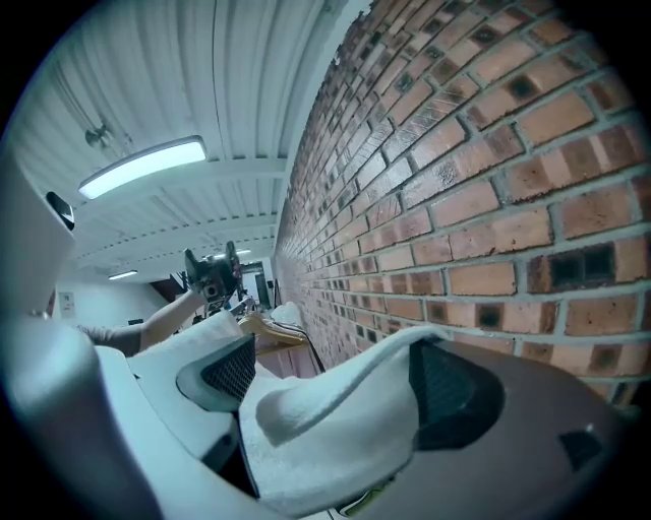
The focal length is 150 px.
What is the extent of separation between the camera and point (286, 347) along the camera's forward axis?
0.582m

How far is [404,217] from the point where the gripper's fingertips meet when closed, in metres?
0.304

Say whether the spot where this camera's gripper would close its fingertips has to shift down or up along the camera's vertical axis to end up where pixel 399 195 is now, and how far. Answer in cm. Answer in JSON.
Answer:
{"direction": "up", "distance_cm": 20.4}

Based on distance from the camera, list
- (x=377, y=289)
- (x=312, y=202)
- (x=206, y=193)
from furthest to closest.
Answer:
(x=206, y=193), (x=312, y=202), (x=377, y=289)

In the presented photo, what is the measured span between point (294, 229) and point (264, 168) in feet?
2.557

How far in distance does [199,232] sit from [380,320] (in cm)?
317.9

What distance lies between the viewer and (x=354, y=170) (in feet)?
1.398

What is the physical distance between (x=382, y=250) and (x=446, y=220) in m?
0.180

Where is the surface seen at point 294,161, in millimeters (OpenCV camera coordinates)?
(-254, -754, 999)

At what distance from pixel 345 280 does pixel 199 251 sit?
4241 mm

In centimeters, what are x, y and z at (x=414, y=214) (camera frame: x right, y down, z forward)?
(17.4, -10.0, 28.1)

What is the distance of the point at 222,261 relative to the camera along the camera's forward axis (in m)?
0.339

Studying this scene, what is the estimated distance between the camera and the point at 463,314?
211 millimetres

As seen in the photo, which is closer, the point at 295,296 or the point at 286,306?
the point at 286,306

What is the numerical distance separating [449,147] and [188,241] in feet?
13.534

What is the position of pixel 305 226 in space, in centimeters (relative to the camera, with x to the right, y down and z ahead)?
(-15.3, -24.3, 99.1)

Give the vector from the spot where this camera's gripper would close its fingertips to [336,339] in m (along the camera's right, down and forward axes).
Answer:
(0.048, 0.378, 0.706)

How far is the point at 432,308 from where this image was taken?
27.1 cm

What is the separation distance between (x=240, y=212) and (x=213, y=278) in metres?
2.551

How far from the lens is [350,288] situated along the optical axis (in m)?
0.581

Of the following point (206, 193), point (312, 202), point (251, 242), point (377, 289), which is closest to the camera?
point (377, 289)

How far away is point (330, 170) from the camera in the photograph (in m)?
0.560

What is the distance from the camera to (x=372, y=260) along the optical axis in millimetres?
434

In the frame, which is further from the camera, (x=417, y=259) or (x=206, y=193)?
(x=206, y=193)

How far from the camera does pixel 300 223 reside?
1.093 meters

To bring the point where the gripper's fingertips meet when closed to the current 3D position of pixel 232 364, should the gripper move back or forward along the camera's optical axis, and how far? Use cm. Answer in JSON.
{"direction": "back", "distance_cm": 4.6}
